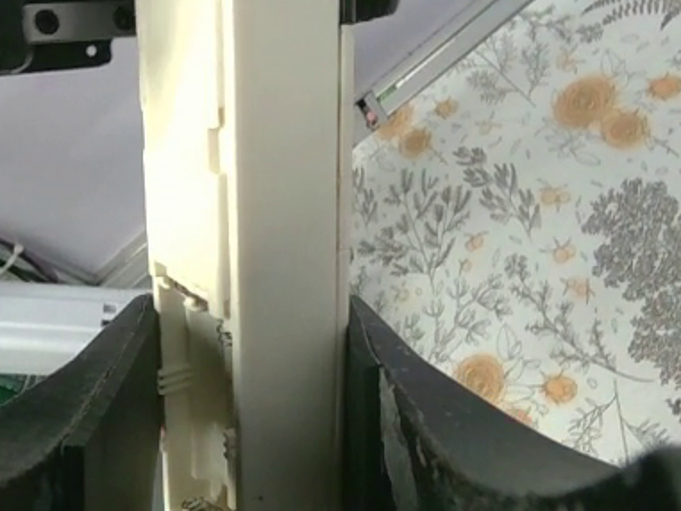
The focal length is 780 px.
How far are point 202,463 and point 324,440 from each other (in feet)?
0.068

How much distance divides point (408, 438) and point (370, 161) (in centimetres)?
61.3

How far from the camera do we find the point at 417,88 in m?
0.710

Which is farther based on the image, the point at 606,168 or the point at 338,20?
the point at 606,168

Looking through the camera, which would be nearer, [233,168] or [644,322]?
[233,168]

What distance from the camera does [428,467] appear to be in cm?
7.5

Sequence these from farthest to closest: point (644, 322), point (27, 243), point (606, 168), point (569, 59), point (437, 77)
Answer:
point (27, 243), point (437, 77), point (569, 59), point (606, 168), point (644, 322)

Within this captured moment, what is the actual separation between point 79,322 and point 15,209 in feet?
1.162

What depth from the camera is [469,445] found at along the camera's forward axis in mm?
80

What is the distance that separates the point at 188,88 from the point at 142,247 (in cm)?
75.5

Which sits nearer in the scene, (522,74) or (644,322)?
(644,322)

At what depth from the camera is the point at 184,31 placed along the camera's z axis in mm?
103

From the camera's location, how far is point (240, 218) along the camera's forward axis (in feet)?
0.344

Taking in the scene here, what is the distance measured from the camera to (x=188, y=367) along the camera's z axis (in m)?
0.121

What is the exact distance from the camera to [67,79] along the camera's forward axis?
26.62 inches

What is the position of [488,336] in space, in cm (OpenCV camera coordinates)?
(10.1, 5.5, 55.3)

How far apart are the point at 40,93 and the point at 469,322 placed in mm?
428

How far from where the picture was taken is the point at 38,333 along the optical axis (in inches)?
18.26

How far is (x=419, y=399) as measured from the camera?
94 millimetres

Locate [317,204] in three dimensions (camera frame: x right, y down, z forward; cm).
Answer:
(-0.4, -0.7, 11.0)

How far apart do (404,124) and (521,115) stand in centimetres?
10.8

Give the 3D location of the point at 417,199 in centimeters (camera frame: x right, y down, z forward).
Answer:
(6.1, -4.7, 63.9)

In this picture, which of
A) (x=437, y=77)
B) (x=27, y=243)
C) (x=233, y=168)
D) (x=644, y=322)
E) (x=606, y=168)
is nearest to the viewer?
(x=233, y=168)
